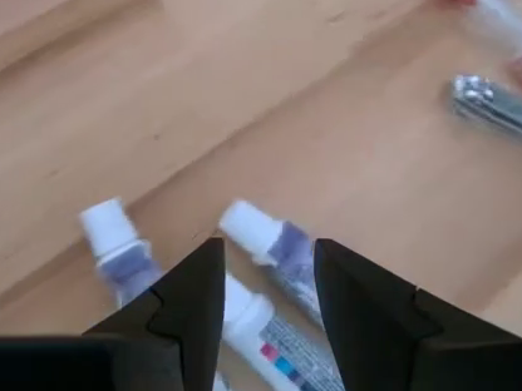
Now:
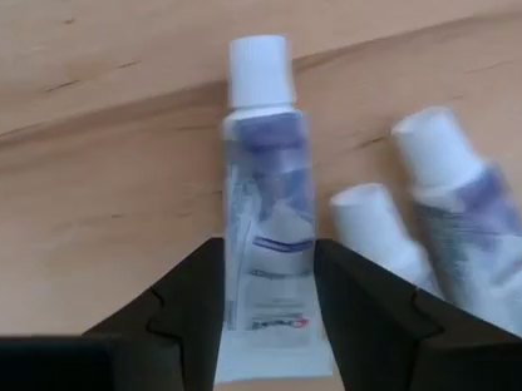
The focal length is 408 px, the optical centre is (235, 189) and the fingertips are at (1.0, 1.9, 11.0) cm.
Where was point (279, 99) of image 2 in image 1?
[126, 238]
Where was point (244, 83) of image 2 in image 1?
[98, 237]
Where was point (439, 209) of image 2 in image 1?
[269, 265]
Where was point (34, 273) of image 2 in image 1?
out of view
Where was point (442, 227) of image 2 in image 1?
[277, 276]
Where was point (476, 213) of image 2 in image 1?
[289, 260]
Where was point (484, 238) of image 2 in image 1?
[304, 273]
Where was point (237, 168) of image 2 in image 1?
[120, 293]
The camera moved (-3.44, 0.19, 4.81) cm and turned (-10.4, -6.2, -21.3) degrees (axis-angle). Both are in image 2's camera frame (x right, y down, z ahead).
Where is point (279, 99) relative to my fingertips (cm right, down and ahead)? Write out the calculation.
Same point in image 1: (126, 238)
Lens distortion: small
With the camera's turn undone = (126, 238) rotated by (10.4, 6.2, 21.3) degrees = (174, 131)
Parallax in x = 174 - 279 = -105 px
Pixels from centre = 174 - 235 = -61 px
Depth = (focal length × move right - pixels from centre × move ahead) / parallax = (408 × (-3.44) - (-61) × 4.81) / (-105) = (-1403.52 - (-293.41)) / (-105) = -1110.11 / (-105) = 10.6 cm
Right of the camera = (x - centre x) × depth / focal length = (279 - 235) × 10.6 / 408 = 1.1 cm
Down from the camera = (y - centre y) × depth / focal length = (99 - 189) × 10.6 / 408 = -2.3 cm
Offset = (right, down, depth) - fingertips = (1.1, -2.3, 10.6) - (1.0, 1.9, 11.0) = (0.1, -4.2, -0.4) cm
Between the fingers? no
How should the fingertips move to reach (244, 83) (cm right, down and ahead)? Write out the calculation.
Same point in image 1: (98, 237)
Lens distortion: small
With the camera's turn undone = (98, 237) rotated by (10.4, 6.2, 21.3) degrees = (150, 120)
Parallax in x = 150 - 244 = -94 px
Pixels from centre = 150 - 235 = -85 px
Depth = (focal length × move right - pixels from centre × move ahead) / parallax = (408 × (-3.44) - (-85) × 4.81) / (-94) = (-1403.52 - (-408.85)) / (-94) = -994.67 / (-94) = 10.6 cm
Right of the camera = (x - centre x) × depth / focal length = (244 - 235) × 10.6 / 408 = 0.2 cm
Down from the camera = (y - centre y) × depth / focal length = (83 - 189) × 10.6 / 408 = -2.8 cm
Offset = (right, down, depth) - fingertips = (0.2, -2.8, 10.6) - (1.0, 1.9, 11.0) = (-0.8, -4.7, -0.4) cm
Between the fingers? no
